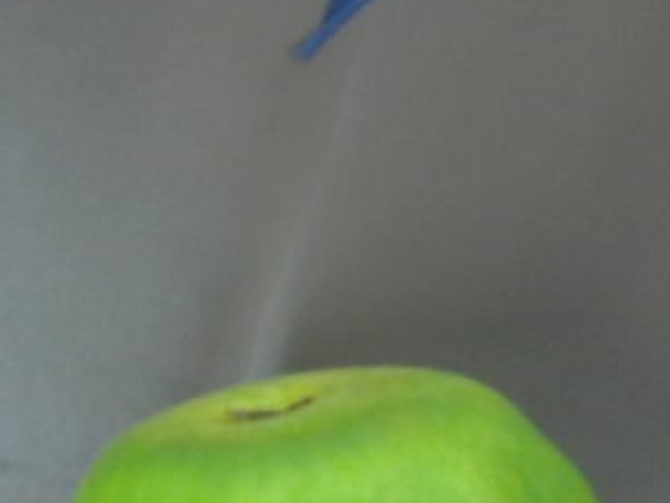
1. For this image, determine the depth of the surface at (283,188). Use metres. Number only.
0.205
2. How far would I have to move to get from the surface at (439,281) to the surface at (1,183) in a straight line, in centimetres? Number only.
8.9
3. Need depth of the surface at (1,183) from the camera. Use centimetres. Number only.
20.2
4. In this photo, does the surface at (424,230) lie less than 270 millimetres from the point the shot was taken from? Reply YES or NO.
YES
